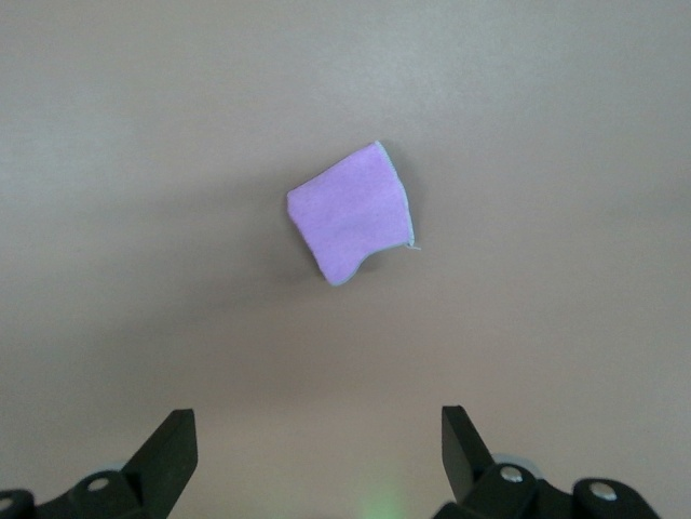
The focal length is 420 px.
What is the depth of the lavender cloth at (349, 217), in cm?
44.6
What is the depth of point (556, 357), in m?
0.536
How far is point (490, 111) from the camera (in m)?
0.443
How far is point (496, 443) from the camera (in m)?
0.579
